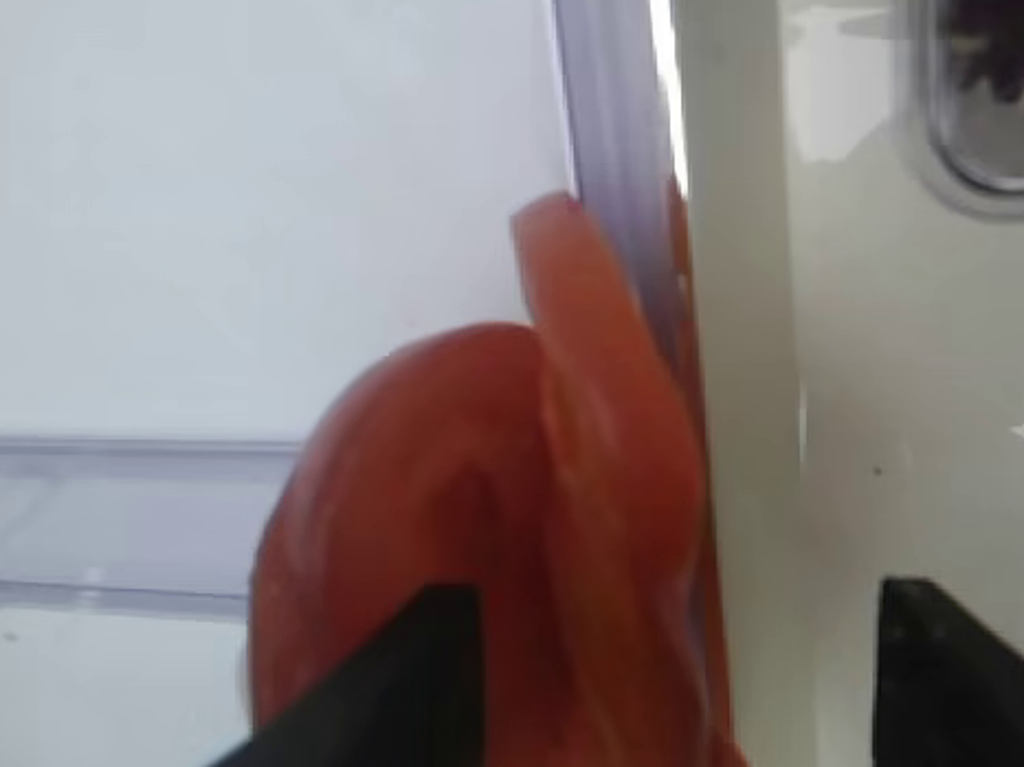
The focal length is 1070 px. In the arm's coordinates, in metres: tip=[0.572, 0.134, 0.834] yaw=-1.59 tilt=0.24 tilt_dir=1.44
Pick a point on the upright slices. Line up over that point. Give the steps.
Upright slices: pixel (550, 662)
Where the gripper would land: (682, 659)
Error right in the image ~ -0.022 m
Error up in the image ~ -0.012 m
Image right, in the arm's axes = (cos(yaw), sin(yaw)) = (cos(-1.59), sin(-1.59)) = (-0.019, -1.000)
Image up, in the arm's axes = (-sin(yaw), cos(yaw)) = (1.000, -0.019)
Move = error right * image right + error up * image up = -0.022 * (-0.019, -1.000) + (-0.012) * (1.000, -0.019) = (-0.012, 0.022) m
New position = tip + move = (0.572, 0.134) + (-0.012, 0.022) = (0.560, 0.156) m
Distance to move = sqrt((-0.012)**2 + 0.022**2) = 0.025 m
Lined up before the move (within 0.02 m)? 0.025 >= 0.02, so no
